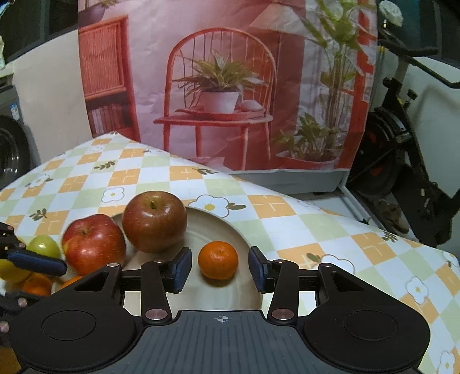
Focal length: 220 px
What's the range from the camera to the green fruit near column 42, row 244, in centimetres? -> 16.3 cm
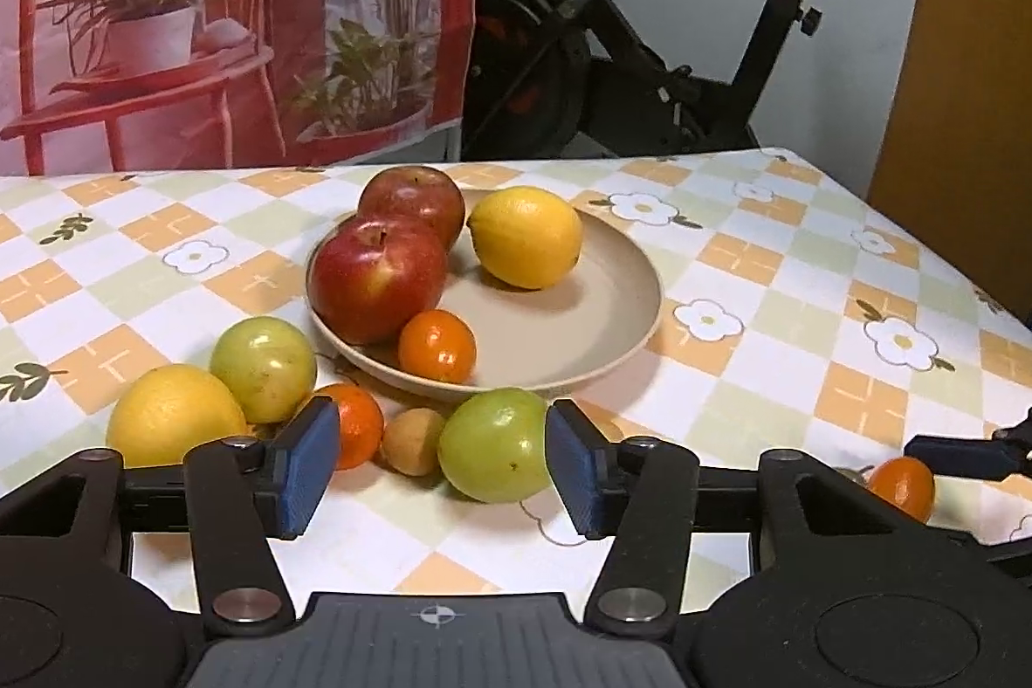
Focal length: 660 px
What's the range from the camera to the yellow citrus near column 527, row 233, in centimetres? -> 34.6 cm
